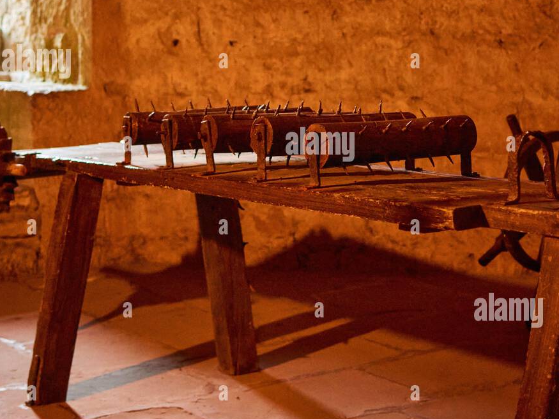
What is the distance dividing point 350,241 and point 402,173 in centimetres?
275

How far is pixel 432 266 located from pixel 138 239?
1739 mm

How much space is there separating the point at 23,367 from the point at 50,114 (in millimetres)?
2096

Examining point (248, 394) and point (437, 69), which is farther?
point (437, 69)

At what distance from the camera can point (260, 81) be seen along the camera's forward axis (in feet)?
19.7

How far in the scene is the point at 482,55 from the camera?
18.6 feet

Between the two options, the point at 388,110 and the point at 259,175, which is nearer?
the point at 259,175

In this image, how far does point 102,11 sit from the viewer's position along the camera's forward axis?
19.7ft

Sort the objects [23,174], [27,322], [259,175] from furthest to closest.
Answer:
[27,322]
[23,174]
[259,175]

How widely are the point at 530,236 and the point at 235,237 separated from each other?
2.06m

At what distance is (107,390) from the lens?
4053 millimetres

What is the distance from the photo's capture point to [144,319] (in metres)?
5.10

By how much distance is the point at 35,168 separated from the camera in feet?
12.8

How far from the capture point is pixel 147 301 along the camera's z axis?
214 inches

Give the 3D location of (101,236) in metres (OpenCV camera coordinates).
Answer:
(-1.04, 0.15, 6.16)

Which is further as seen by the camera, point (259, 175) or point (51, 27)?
point (51, 27)

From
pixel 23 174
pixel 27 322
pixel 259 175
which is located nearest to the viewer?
pixel 259 175

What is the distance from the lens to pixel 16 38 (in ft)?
21.8

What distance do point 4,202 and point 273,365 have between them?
126 cm

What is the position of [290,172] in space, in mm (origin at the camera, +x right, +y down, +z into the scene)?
(34, -118, 3272)

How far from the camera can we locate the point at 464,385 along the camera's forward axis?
3.98m

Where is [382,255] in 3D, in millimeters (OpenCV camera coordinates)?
(589, 262, 5959)

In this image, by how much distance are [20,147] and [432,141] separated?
373 centimetres
